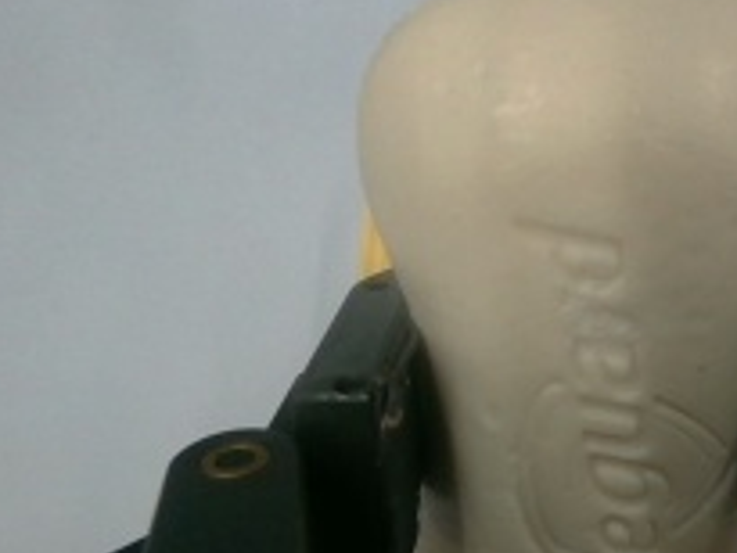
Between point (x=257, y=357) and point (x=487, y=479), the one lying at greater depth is point (x=257, y=357).
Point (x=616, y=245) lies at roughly 58 mm from the camera.
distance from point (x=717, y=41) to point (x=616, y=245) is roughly 18 mm
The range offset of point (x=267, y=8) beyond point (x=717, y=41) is 144 mm.
